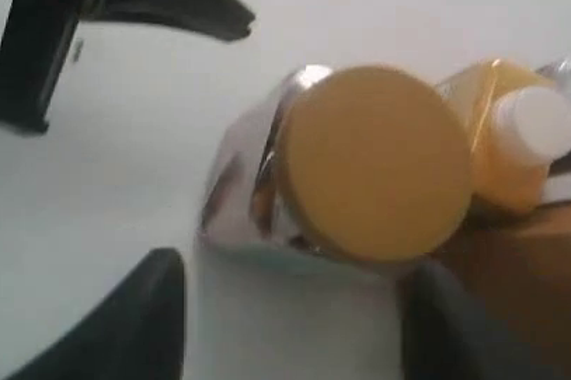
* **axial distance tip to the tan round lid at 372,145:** 18 cm
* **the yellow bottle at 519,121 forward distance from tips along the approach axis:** 22 cm
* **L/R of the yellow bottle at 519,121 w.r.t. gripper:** right
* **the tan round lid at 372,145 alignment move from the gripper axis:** 3 cm to the right, 4 cm down
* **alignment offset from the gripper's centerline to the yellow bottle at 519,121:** 11 cm to the right, 4 cm down
